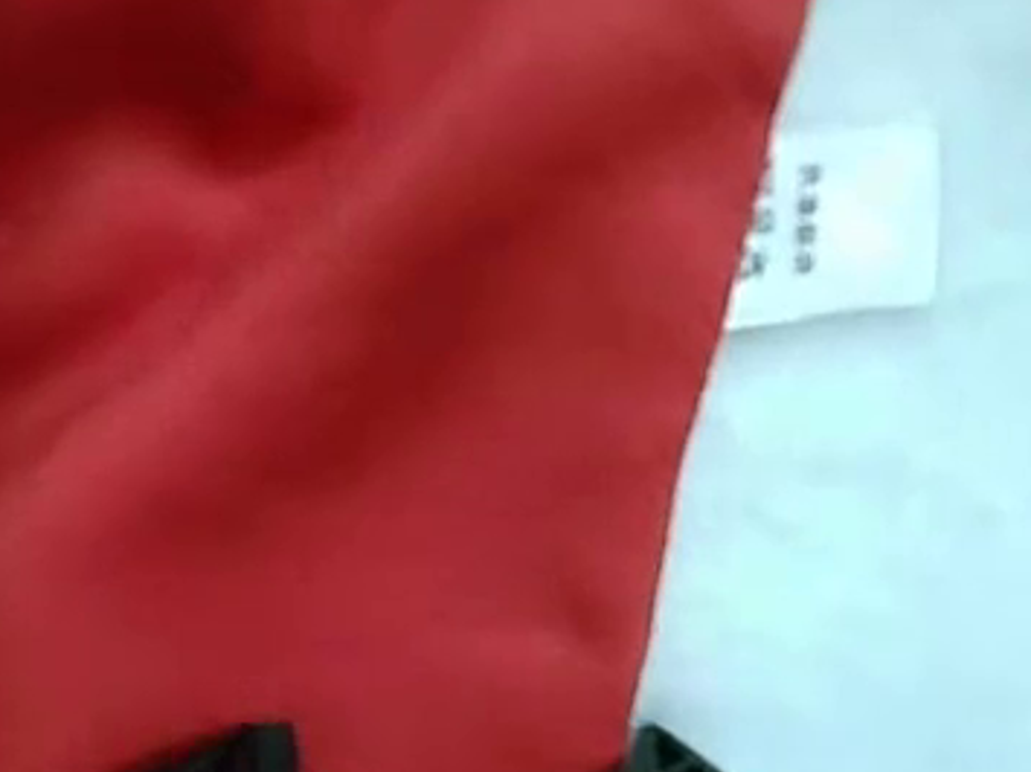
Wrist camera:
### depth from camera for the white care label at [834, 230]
10 centimetres

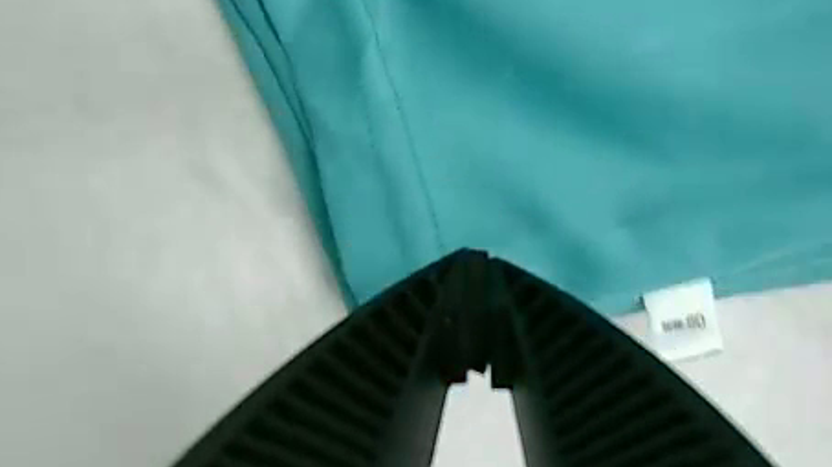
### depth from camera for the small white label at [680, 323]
18 centimetres

